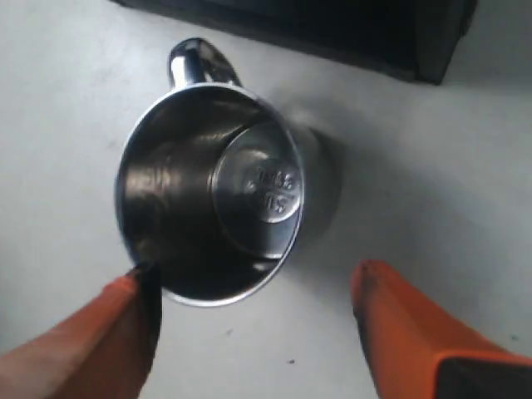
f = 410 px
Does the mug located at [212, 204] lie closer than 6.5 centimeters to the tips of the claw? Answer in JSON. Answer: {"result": false}
